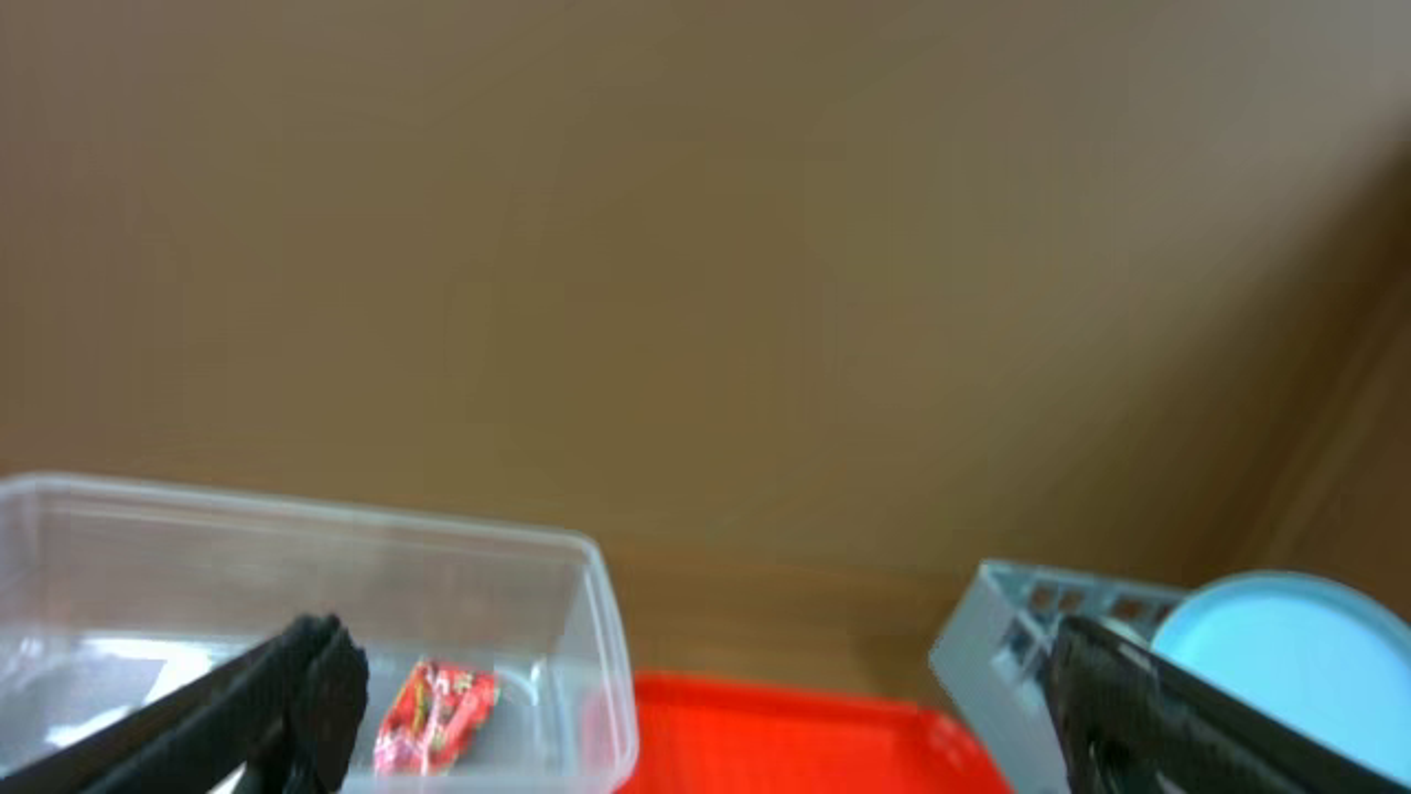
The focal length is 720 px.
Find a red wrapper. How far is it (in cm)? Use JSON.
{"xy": [448, 695], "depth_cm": 42.8}
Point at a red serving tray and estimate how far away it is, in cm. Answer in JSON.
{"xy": [737, 737], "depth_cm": 48.3}
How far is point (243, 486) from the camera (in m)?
0.57
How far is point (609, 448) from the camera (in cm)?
63.6
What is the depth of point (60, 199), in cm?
45.9
